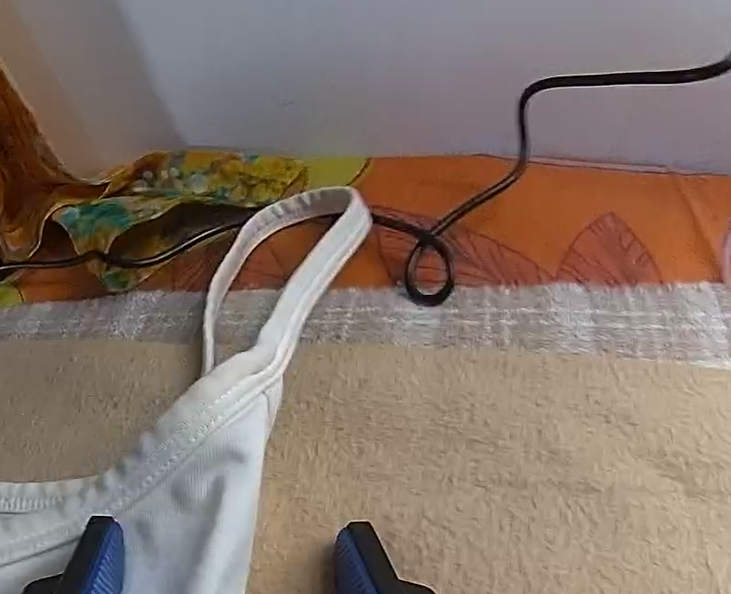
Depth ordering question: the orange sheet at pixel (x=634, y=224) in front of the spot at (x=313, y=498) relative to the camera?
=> No.
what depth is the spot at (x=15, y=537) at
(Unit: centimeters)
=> 12.2 cm.
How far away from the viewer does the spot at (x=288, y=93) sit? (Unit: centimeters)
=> 23.5 cm.
